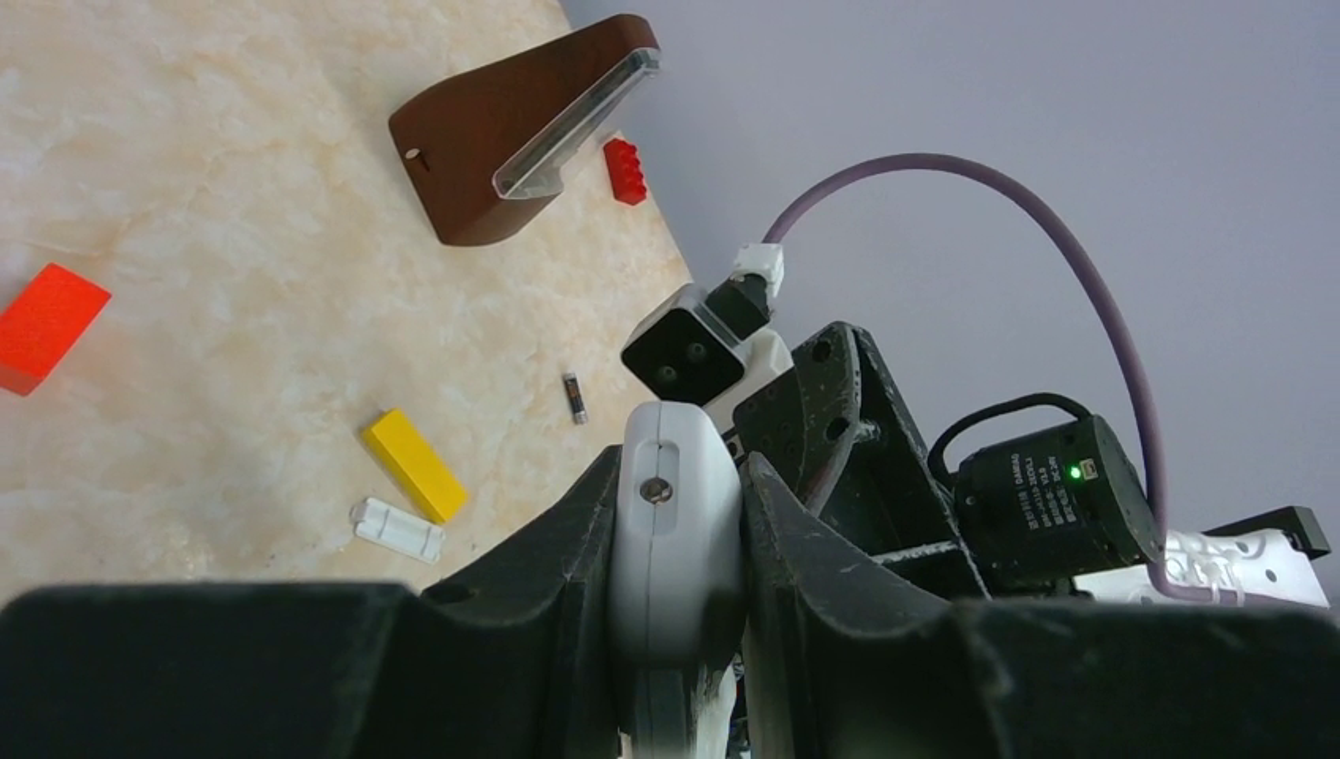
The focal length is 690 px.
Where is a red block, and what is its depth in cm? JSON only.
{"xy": [52, 309], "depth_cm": 29.2}
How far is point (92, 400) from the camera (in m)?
0.31
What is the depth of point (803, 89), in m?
0.72
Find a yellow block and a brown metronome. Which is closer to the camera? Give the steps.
Yellow block: at (392, 438), depth ≈ 41.8 cm
Brown metronome: at (490, 130), depth ≈ 46.7 cm
Depths: 41.8 < 46.7
Answer: yellow block
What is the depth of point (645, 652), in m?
0.10
